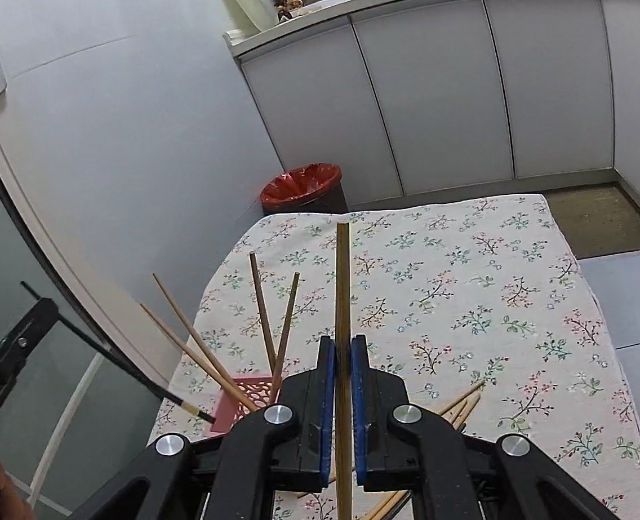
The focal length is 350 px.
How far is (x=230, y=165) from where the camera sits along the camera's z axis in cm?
95.2

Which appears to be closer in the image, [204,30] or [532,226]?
[532,226]

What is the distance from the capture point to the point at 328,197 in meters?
0.979

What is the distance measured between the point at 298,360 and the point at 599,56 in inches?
46.50

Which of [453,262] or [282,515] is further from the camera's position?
[453,262]

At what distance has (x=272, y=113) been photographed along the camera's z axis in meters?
1.107

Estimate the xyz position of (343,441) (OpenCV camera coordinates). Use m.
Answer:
(0.008, 0.069, 0.119)

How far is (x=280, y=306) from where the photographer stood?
55.9 centimetres

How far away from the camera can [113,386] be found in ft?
1.388

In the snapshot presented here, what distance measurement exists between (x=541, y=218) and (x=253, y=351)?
50.8 centimetres

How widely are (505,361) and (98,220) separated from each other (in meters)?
0.684

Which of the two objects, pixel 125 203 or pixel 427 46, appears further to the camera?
pixel 427 46

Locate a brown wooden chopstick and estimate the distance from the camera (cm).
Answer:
(343,288), 13.4 cm

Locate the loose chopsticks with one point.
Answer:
(449, 409)

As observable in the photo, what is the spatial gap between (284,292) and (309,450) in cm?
51.8

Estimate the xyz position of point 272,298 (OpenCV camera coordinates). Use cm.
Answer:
(-8.1, 6.5, 58.4)

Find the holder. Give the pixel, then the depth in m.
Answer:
[247, 391], 0.351 m

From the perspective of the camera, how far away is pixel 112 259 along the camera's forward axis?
1.884 ft

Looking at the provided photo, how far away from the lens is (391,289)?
504mm

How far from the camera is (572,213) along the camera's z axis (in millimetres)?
902
